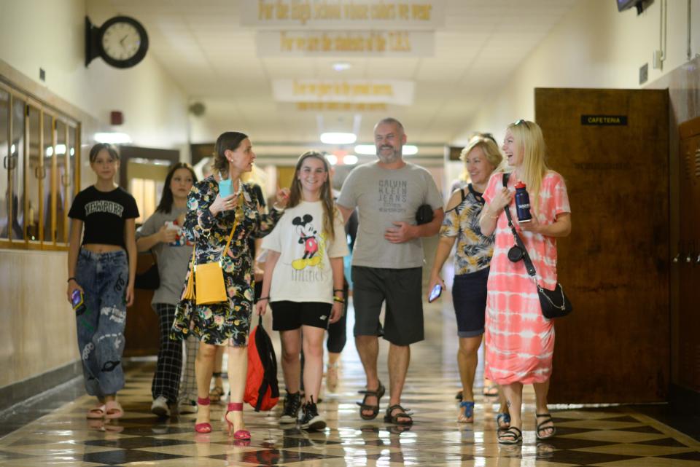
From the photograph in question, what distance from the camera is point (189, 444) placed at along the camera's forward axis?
360 inches

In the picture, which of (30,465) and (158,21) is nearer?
(30,465)

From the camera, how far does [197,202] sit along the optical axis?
9.33 m

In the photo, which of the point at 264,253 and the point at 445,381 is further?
the point at 445,381

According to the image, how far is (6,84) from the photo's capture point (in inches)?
480

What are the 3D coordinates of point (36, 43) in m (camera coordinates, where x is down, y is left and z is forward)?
(-1.31, 2.15, 13.72)

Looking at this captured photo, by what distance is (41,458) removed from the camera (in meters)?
8.47

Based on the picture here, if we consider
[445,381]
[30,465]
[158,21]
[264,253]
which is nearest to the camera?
[30,465]

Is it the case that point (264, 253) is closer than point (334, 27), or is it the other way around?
point (264, 253)

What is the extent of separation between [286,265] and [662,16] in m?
3.88

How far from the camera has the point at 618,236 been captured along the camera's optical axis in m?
12.0

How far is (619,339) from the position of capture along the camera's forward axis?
39.6 ft

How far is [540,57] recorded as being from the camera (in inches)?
864

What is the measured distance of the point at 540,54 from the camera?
863 inches

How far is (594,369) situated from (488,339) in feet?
9.81

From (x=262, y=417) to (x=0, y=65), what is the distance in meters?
2.63

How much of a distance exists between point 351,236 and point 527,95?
997 cm

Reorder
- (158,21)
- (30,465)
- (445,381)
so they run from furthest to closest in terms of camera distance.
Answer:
(158,21), (445,381), (30,465)

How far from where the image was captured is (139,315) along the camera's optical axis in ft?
55.4

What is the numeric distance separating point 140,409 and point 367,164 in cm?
202

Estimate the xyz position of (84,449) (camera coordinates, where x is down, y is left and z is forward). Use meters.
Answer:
(0.97, 1.19, 8.98)

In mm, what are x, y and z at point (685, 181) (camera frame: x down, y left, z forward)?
(-305, -1944, 11586)

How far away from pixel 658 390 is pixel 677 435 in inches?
82.9
